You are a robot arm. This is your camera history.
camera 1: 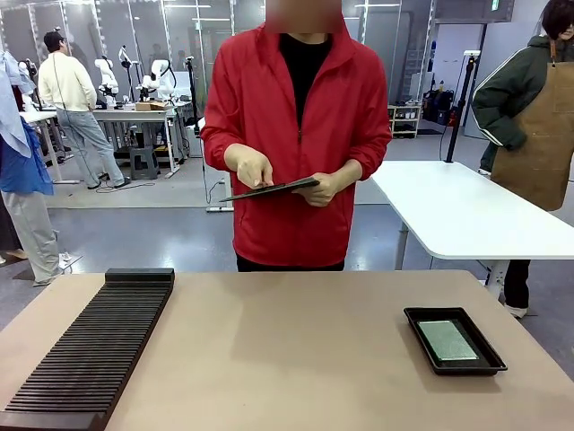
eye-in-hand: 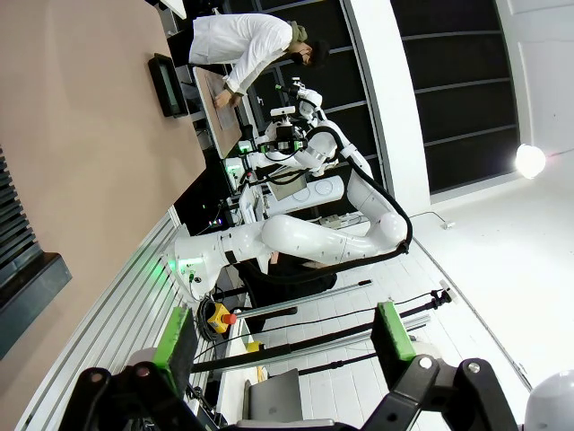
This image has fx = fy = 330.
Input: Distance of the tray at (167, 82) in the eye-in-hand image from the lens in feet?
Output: 2.7 ft
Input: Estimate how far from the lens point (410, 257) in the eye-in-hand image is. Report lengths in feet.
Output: 13.2 ft
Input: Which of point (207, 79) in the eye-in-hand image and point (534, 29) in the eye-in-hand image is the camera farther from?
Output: point (534, 29) in the eye-in-hand image
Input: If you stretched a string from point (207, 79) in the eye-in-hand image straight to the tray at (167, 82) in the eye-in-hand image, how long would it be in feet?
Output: 4.2 ft
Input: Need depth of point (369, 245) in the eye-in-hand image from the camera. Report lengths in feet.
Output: 3.2 ft
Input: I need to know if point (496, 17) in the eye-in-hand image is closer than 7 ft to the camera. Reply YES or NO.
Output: NO
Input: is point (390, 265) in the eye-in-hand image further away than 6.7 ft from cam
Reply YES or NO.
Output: YES
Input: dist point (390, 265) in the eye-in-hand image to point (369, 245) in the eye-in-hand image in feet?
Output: 10.7 ft
